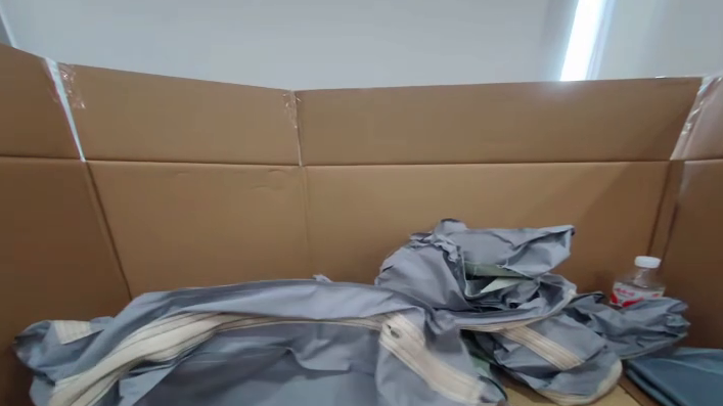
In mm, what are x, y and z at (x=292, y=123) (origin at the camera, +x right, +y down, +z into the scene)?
(-135, -199, 692)

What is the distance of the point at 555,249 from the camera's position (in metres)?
0.415

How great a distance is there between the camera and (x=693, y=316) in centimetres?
54.4

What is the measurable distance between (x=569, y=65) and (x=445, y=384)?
0.948 meters

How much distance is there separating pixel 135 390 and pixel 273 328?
9.6cm

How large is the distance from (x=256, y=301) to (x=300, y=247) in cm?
52.7

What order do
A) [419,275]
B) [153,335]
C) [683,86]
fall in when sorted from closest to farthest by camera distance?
[153,335]
[419,275]
[683,86]

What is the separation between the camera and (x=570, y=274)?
0.682 metres

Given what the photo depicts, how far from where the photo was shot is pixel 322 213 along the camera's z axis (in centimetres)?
72.9

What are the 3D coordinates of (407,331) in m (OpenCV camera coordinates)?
(0.037, 0.136, 0.240)

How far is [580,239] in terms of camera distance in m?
0.684

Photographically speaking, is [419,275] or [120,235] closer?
[419,275]

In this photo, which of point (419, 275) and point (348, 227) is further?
point (348, 227)

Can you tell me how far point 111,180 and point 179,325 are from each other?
1.718 feet

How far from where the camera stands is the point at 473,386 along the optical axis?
0.254m

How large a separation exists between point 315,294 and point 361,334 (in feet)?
0.208

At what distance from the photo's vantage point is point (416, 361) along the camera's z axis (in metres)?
0.236

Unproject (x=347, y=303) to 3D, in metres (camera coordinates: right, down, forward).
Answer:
(-0.012, 0.106, 0.243)

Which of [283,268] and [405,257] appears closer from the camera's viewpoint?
[405,257]

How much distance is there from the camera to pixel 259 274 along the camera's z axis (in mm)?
737

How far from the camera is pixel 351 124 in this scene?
70.5 cm

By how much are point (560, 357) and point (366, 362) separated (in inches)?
13.00

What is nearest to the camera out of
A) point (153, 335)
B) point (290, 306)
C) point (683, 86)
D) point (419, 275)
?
point (153, 335)
